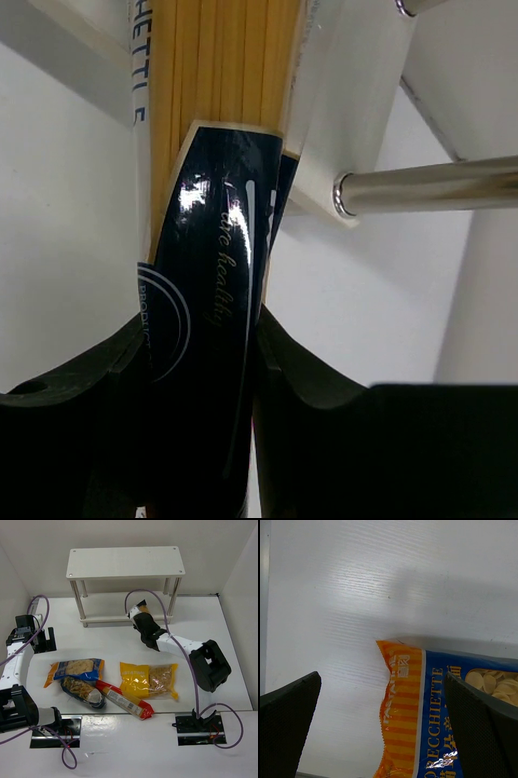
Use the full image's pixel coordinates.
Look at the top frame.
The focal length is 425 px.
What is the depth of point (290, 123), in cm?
22.8
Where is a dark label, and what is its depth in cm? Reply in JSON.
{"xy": [214, 313], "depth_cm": 10.0}
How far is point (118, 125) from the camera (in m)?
0.241
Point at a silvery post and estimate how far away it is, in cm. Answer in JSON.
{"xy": [451, 186], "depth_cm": 21.2}
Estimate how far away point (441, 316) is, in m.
0.514
